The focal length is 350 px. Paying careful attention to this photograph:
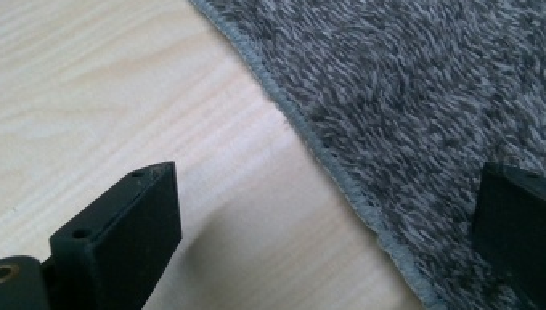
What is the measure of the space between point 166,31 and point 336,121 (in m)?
0.078

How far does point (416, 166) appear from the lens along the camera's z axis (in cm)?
9.4

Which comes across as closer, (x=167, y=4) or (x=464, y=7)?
(x=464, y=7)

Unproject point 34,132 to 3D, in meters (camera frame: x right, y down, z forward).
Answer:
(-0.086, -0.008, 0.132)

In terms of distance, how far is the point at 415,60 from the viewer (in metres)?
0.120

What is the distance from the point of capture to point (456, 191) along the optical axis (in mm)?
90

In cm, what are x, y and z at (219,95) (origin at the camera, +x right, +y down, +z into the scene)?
(-1.9, -2.1, 12.6)

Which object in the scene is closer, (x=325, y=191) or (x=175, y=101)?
(x=325, y=191)

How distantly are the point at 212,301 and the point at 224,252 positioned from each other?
0.045ft

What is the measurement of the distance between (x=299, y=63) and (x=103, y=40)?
8.0cm

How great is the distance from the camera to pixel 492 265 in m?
0.082

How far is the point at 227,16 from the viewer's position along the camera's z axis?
139 mm

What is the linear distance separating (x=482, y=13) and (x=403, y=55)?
0.036 m

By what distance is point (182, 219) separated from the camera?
111mm

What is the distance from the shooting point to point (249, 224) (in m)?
0.107

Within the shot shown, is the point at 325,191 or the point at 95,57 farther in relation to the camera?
the point at 95,57

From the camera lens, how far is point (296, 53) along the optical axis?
12.9 centimetres

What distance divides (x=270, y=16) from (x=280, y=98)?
3.8cm

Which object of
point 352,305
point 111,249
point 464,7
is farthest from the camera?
point 464,7

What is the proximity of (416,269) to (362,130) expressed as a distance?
0.149 feet

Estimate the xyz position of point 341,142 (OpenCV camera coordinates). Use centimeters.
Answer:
(2.2, -0.4, 11.3)

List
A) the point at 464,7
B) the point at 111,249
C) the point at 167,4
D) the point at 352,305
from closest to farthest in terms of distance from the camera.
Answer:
the point at 111,249, the point at 352,305, the point at 464,7, the point at 167,4

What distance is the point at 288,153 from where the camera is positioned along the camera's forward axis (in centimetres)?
11.4
